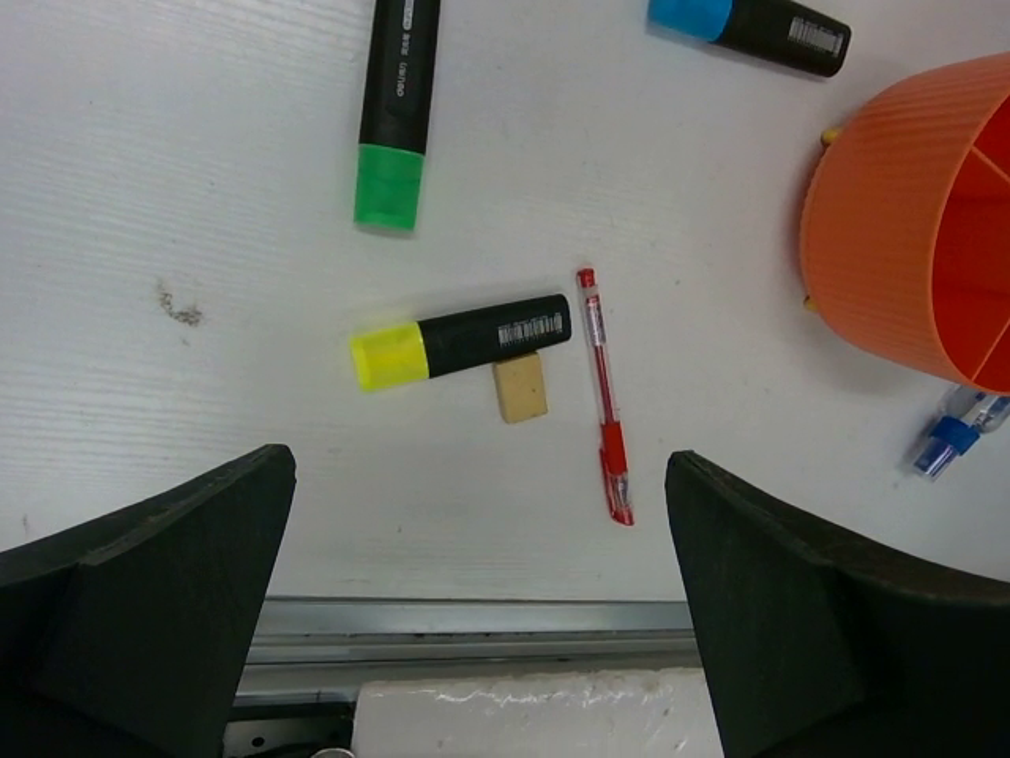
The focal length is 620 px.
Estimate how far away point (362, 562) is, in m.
0.320
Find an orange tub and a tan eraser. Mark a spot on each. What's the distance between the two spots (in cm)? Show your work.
Orange tub: at (906, 213), depth ≈ 24.8 cm
Tan eraser: at (521, 375), depth ≈ 29.9 cm
Difference across the image ≈ 16.8 cm
Depth difference = 29.9 − 24.8 = 5.1 cm
Straight-line distance = √(difference across the image² + depth difference²) = √(16.8² + 5.1²) = 17.6 cm
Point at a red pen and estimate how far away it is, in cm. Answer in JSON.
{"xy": [611, 449], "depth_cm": 33.2}
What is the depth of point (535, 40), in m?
0.265
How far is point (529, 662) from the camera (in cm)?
37.8
